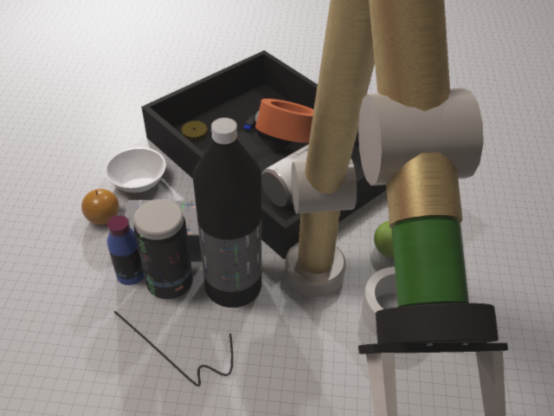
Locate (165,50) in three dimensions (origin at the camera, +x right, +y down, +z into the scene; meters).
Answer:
(-0.254, -0.359, 1.420)

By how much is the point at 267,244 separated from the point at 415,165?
584 millimetres

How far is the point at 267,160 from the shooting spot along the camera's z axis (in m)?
1.159

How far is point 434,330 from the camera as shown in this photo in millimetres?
410

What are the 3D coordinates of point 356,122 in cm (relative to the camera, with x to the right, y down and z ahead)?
(8.8, -9.5, 69.0)

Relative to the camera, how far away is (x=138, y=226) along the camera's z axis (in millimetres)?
841

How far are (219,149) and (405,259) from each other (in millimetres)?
356

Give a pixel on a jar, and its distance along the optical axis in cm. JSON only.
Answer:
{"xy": [164, 248], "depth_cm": 85.1}

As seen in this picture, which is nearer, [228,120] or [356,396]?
[228,120]

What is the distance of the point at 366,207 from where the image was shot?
1082 millimetres

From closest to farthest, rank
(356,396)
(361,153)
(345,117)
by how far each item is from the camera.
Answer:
1. (361,153)
2. (345,117)
3. (356,396)

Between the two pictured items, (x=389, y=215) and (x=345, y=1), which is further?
(x=345, y=1)

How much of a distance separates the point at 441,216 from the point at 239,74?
0.885 meters

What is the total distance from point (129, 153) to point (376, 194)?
1.483 feet

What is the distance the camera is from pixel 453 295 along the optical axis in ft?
1.418

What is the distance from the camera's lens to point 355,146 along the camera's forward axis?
1.190 metres

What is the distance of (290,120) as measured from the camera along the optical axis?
1058 millimetres

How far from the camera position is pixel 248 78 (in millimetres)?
1289
